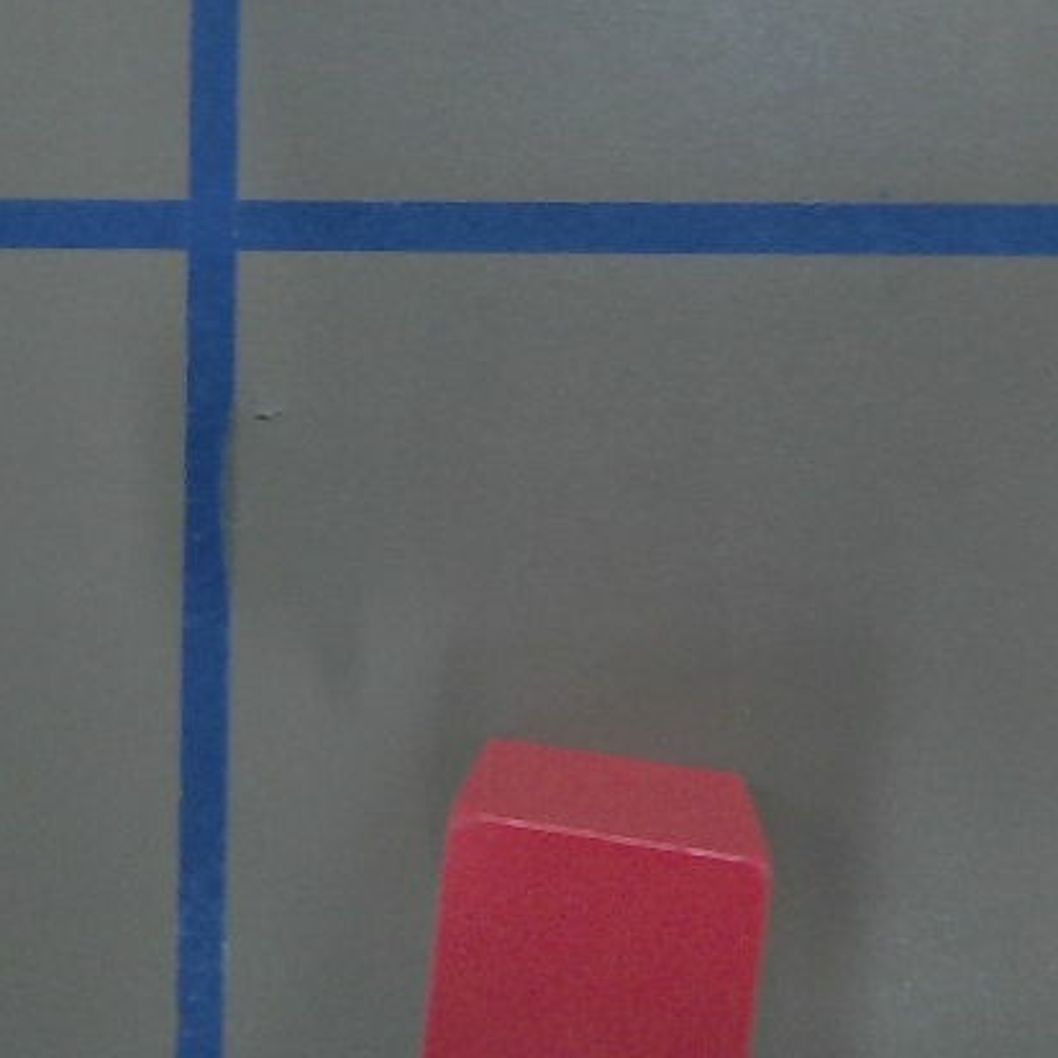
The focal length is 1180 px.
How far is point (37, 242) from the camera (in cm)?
23.9
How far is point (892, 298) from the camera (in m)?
0.229
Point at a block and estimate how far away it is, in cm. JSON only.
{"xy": [605, 879], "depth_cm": 17.4}
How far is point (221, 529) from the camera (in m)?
0.237
